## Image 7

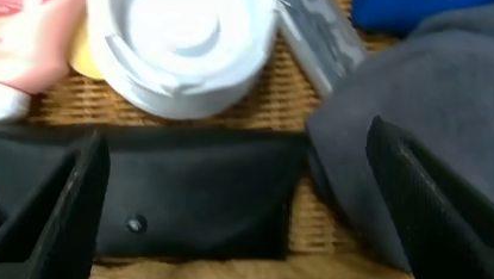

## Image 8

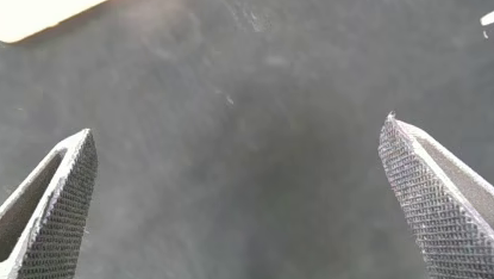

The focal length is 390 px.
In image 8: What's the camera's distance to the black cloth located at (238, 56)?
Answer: 43.5cm
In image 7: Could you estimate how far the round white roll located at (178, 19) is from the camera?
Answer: 17.4cm
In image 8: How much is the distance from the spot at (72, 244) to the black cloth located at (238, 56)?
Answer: 35.9cm
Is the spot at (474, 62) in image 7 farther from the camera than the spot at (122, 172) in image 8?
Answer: no
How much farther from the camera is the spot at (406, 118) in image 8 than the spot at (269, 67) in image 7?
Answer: 16.0cm
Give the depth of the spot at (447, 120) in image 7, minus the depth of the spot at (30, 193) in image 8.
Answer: 9.2cm
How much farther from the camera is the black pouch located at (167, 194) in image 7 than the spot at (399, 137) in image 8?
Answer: 6.9cm
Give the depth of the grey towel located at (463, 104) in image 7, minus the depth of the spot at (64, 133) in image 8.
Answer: -21.5cm
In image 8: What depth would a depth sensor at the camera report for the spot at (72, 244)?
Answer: 9.9cm
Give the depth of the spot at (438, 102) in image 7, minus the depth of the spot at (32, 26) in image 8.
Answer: -27.1cm
